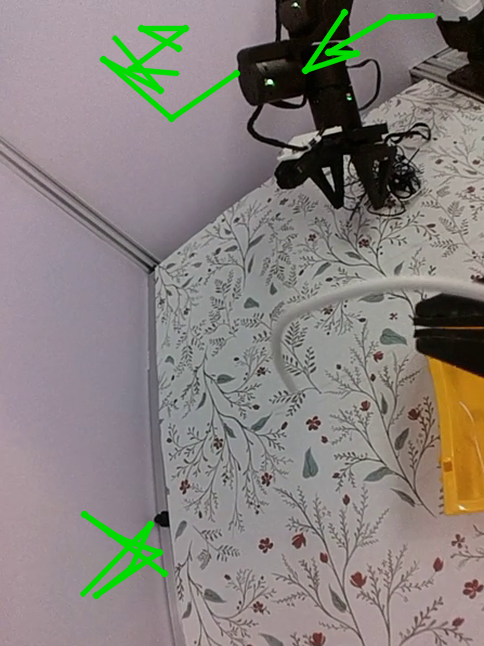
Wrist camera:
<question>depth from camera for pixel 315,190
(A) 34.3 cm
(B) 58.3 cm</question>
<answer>(B) 58.3 cm</answer>
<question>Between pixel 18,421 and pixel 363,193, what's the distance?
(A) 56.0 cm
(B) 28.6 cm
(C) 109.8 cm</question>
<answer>(A) 56.0 cm</answer>
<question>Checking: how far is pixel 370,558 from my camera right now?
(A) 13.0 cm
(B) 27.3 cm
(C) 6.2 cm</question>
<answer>(B) 27.3 cm</answer>
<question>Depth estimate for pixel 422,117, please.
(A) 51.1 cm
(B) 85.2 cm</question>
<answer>(A) 51.1 cm</answer>
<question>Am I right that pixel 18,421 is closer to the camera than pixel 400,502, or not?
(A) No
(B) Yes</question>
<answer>(A) No</answer>
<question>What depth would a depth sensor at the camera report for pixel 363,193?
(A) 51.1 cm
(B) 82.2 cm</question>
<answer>(A) 51.1 cm</answer>
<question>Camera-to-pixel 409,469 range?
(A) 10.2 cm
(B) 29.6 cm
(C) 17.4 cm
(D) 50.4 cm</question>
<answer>(B) 29.6 cm</answer>
